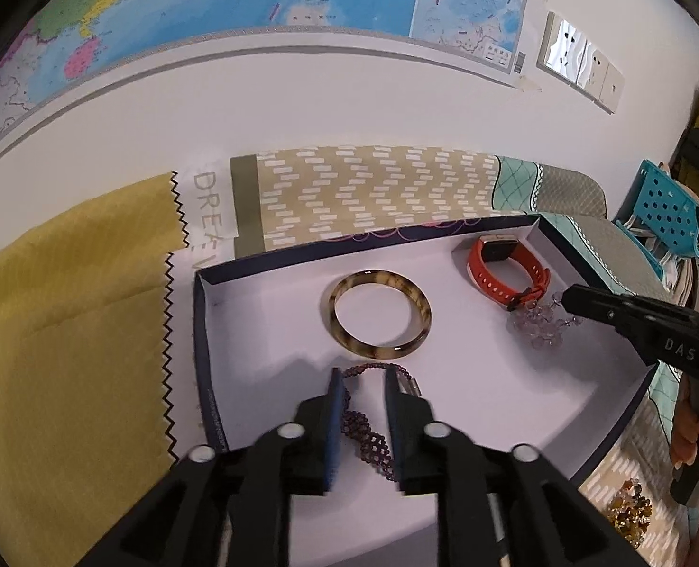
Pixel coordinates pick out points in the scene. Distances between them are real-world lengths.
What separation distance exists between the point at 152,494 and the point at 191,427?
8.2cm

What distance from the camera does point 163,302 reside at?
0.166m

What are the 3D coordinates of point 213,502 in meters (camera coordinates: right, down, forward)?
(-0.035, 0.054, 0.052)

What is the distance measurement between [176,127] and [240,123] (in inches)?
2.22

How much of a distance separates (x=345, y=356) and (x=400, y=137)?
22.3 cm

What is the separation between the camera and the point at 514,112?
0.269 m

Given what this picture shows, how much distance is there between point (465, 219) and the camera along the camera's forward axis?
8.14 inches

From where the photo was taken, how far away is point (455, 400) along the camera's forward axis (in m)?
0.141

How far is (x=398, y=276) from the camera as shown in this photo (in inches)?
7.35

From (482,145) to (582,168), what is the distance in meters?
0.276

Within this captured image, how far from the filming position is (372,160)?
0.828 ft

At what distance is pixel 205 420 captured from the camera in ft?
0.322

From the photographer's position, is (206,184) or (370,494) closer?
(370,494)

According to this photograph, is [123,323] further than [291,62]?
No

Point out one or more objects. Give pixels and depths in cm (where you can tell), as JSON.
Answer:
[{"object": "dark purple beaded bracelet", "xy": [365, 431]}, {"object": "blue perforated chair", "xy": [664, 213]}, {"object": "tortoiseshell bangle", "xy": [419, 303]}, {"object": "crystal bracelet", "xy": [538, 325]}, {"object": "navy-rimmed box", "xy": [201, 336], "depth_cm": 12.7}]

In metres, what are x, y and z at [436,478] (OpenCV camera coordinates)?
(0.022, 0.051, 0.061)

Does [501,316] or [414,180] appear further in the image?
[414,180]

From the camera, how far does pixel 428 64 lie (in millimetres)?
211
